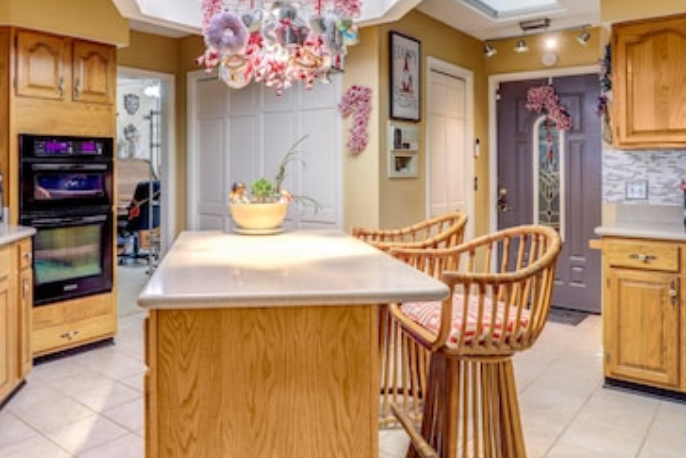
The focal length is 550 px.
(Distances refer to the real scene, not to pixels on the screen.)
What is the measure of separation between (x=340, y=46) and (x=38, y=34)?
211 cm

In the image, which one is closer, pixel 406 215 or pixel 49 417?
pixel 49 417

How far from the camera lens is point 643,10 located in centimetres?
342

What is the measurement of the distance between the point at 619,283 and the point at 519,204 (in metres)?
2.04

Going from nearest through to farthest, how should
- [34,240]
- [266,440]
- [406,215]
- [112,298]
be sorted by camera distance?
[266,440], [34,240], [112,298], [406,215]

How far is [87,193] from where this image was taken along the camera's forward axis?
11.6 feet

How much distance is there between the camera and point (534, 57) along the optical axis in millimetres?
5287

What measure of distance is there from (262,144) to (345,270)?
3.00 meters

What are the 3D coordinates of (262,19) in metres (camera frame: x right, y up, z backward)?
(-0.32, 0.83, -2.10)

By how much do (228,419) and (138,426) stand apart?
1381 millimetres

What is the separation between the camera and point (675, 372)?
3.40 meters

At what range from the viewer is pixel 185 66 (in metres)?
4.98

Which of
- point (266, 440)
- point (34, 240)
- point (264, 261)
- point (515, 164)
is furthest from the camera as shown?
point (515, 164)

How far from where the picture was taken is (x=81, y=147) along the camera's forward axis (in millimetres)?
3442

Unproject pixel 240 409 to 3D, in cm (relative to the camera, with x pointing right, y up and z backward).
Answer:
(-30, -50, -158)

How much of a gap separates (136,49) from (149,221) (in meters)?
2.57

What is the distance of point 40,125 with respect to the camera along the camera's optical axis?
319 cm

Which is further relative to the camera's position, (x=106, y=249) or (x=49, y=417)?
(x=106, y=249)

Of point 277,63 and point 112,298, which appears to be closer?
point 277,63

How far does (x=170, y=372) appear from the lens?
1.52 m

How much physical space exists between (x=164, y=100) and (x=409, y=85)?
233 centimetres

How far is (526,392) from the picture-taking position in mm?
3430

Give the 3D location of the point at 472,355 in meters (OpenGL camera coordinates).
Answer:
(0.40, -0.40, -1.96)
